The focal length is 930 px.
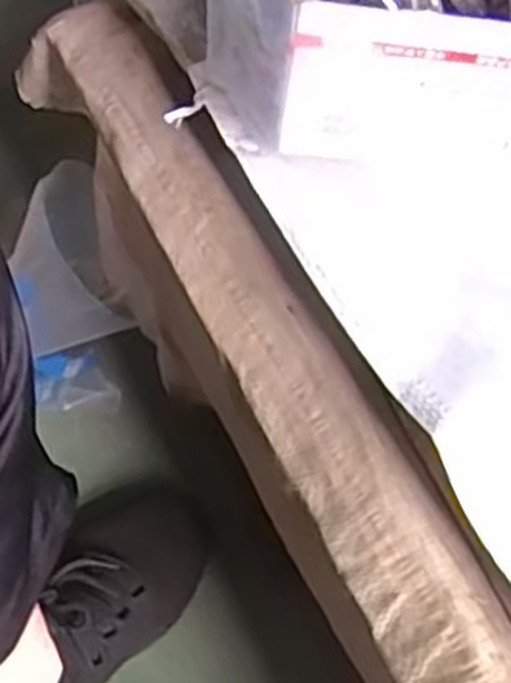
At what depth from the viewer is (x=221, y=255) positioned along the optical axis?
45.4cm

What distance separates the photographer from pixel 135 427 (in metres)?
0.742

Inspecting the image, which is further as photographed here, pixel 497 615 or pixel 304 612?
pixel 304 612

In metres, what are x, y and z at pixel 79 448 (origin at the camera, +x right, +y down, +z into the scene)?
(-0.139, 0.085, 0.734)

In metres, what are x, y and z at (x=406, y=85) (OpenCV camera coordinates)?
(0.064, -0.107, 0.391)

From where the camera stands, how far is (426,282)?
39.6cm

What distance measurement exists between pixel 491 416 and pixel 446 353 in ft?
0.105

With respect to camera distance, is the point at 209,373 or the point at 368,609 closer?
the point at 368,609

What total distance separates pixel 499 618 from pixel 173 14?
343 mm

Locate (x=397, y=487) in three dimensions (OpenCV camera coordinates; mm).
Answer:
(60, 61, 390)

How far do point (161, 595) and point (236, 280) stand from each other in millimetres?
272

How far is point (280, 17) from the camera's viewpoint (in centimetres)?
36.9

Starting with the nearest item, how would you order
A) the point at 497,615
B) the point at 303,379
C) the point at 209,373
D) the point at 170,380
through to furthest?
the point at 497,615, the point at 303,379, the point at 209,373, the point at 170,380

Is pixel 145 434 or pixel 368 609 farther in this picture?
pixel 145 434

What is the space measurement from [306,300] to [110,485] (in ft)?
1.131

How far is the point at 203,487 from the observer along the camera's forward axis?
68.9 centimetres

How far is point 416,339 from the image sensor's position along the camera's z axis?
15.35 inches

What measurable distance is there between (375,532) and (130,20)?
1.032ft

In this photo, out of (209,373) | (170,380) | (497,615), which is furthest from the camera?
(170,380)

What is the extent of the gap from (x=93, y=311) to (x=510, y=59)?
1.159 feet

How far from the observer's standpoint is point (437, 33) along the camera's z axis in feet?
1.207

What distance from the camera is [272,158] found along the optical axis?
1.431 feet

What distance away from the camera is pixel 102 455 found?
73.8cm
